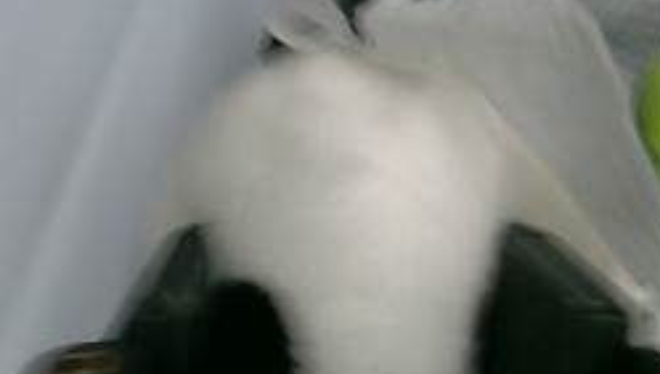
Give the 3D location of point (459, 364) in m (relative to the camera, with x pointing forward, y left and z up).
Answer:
(0.086, -0.019, -0.027)

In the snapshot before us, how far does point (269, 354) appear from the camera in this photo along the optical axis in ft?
0.264

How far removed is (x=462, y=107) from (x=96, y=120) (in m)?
0.183

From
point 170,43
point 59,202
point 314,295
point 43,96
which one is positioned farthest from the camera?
point 170,43

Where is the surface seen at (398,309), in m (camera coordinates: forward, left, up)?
(0.099, -0.012, -0.021)

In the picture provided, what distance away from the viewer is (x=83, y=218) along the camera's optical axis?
218mm

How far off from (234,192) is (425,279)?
0.119 ft

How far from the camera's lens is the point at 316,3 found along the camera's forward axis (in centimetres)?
11.5

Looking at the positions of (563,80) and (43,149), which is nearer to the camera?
(563,80)

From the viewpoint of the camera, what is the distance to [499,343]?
0.288ft

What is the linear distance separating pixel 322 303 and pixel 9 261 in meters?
0.164

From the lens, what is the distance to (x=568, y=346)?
71 mm

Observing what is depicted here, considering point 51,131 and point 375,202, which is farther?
point 51,131

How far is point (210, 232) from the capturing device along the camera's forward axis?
0.093 m

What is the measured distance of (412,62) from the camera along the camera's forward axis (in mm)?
112

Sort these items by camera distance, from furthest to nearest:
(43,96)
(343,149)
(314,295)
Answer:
(43,96), (343,149), (314,295)

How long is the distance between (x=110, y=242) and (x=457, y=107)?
6.00 inches

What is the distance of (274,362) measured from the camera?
0.263ft

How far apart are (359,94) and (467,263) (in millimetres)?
39

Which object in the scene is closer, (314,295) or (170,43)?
(314,295)

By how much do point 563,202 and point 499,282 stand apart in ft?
0.113

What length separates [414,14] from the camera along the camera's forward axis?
0.354ft

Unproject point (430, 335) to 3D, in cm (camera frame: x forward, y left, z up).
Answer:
(9.2, -1.6, -2.4)
